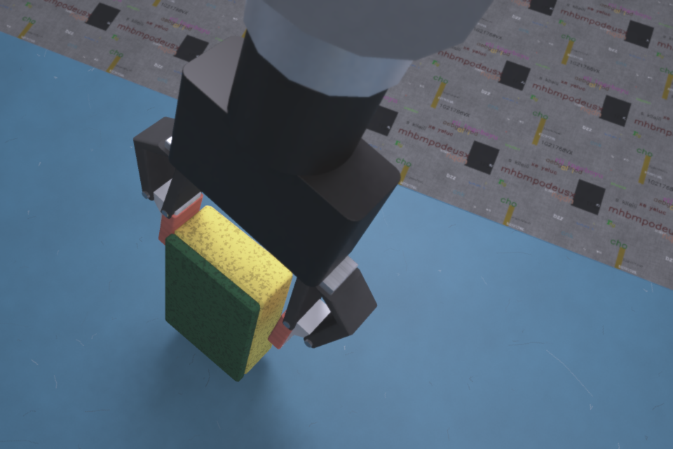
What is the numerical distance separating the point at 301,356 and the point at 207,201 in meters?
0.140

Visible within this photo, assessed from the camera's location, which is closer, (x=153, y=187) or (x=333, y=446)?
(x=153, y=187)

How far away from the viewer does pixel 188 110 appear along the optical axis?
0.286 m

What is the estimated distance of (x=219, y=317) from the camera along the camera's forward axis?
0.399 metres

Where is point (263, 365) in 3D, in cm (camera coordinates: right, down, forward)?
(-5.0, 9.7, 47.5)

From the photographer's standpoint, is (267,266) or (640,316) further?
(640,316)

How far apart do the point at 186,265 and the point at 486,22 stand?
149.2 cm

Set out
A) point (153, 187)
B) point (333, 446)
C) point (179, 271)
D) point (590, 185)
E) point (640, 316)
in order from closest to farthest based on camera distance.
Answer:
1. point (153, 187)
2. point (179, 271)
3. point (333, 446)
4. point (640, 316)
5. point (590, 185)

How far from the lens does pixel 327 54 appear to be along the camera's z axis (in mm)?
204

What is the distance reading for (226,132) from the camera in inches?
10.94

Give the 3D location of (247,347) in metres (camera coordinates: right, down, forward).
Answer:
(-0.052, 0.072, 0.403)

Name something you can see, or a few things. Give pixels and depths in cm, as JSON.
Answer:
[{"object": "sponge", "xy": [223, 291], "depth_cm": 37.4}]

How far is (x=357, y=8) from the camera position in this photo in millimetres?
176

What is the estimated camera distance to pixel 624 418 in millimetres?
464

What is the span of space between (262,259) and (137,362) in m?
0.151

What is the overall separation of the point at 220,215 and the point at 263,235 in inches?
3.68

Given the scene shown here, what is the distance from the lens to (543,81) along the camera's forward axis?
1.636m

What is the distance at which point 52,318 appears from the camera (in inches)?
19.13
